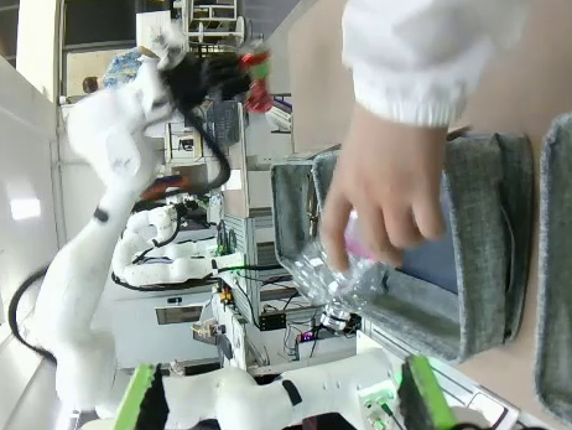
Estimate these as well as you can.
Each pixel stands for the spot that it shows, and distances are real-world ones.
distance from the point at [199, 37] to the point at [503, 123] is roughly 4647mm
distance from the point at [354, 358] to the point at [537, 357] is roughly 712mm
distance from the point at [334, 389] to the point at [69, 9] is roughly 5653mm
